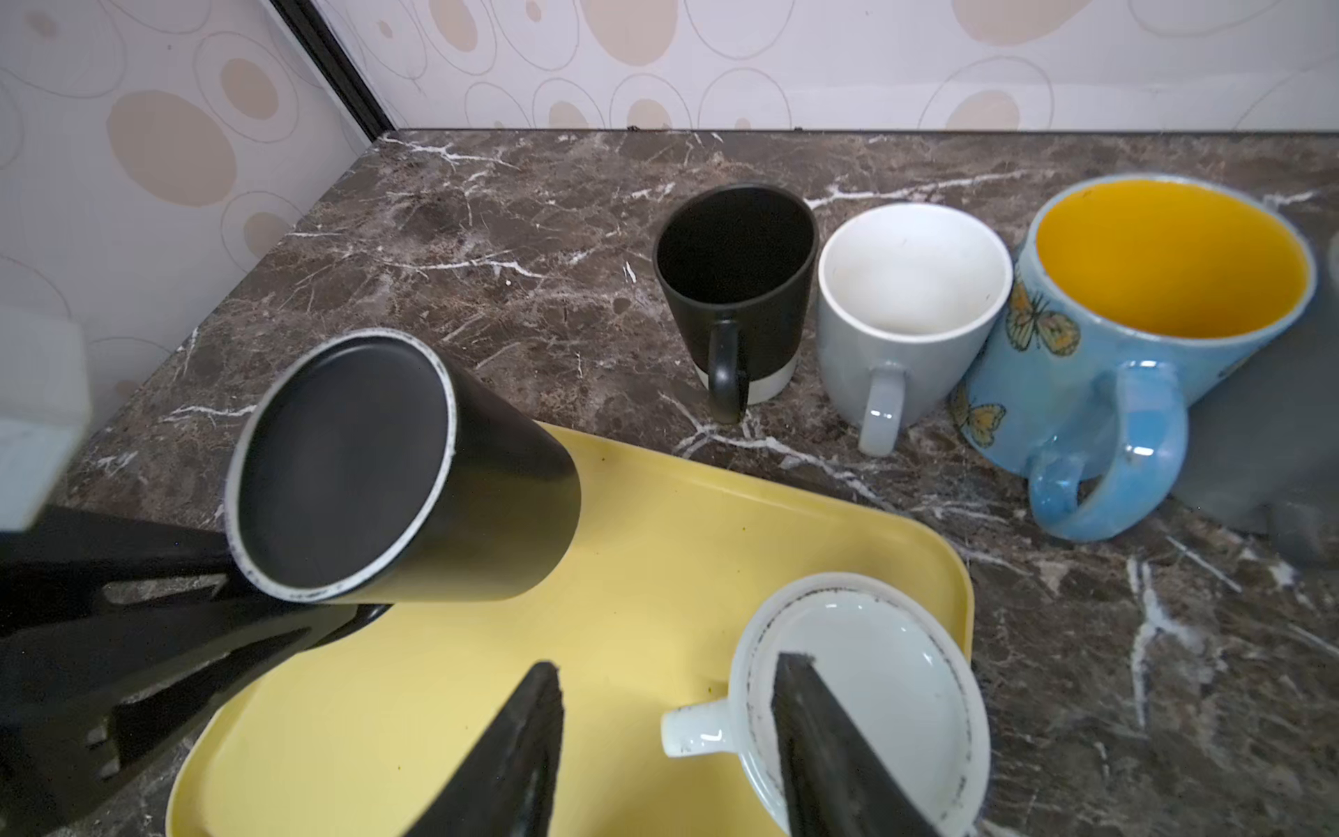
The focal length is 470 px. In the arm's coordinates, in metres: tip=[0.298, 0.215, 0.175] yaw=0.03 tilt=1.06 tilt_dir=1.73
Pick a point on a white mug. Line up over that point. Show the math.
White mug: pixel (890, 664)
Where the gripper would land: (721, 707)
Error right in the picture ≈ 0.059 m
Error up in the picture ≈ 0.010 m
Picture right, in the arm's axes = (cos(yaw), sin(yaw)) = (cos(0.03), sin(0.03)) = (1.000, 0.030)
Picture up, in the arm's axes = (-sin(yaw), cos(yaw)) = (-0.030, 1.000)
Move = error right * picture right + error up * picture up = 0.059 * (1.000, 0.030) + 0.010 * (-0.030, 1.000) = (0.059, 0.012) m
Goal = tip + move = (0.298, 0.215) + (0.059, 0.012) = (0.357, 0.227) m
Distance to move = sqrt(0.059^2 + 0.012^2) = 0.060 m
Lined up before the move (within 0.02 m)? 0.060 >= 0.02, so no
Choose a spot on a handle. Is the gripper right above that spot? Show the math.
Handle: pixel (1132, 489)
Where the gripper would land: (721, 707)
Error right in the picture ≈ 0.151 m
Error up in the picture ≈ 0.059 m
Picture right, in the arm's axes = (cos(yaw), sin(yaw)) = (cos(0.03), sin(0.03)) = (1.000, 0.030)
Picture up, in the arm's axes = (-sin(yaw), cos(yaw)) = (-0.030, 1.000)
Move = error right * picture right + error up * picture up = 0.151 * (1.000, 0.030) + 0.059 * (-0.030, 1.000) = (0.149, 0.064) m
Goal = tip + move = (0.298, 0.215) + (0.149, 0.064) = (0.447, 0.279) m
Distance to move = sqrt(0.149^2 + 0.064^2) = 0.162 m
Lined up (within 0.02 m)? 0.162 >= 0.02, so no
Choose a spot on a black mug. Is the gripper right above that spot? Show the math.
Black mug: pixel (736, 242)
Where the gripper would land: (721, 707)
Error right in the picture ≈ 0.026 m
Error up in the picture ≈ 0.231 m
Picture right, in the arm's axes = (cos(yaw), sin(yaw)) = (cos(0.03), sin(0.03)) = (1.000, 0.030)
Picture up, in the arm's axes = (-sin(yaw), cos(yaw)) = (-0.030, 1.000)
Move = error right * picture right + error up * picture up = 0.026 * (1.000, 0.030) + 0.231 * (-0.030, 1.000) = (0.019, 0.232) m
Goal = tip + move = (0.298, 0.215) + (0.019, 0.232) = (0.317, 0.447) m
Distance to move = sqrt(0.019^2 + 0.232^2) = 0.233 m
Lined up (within 0.02 m)? 0.233 >= 0.02, so no
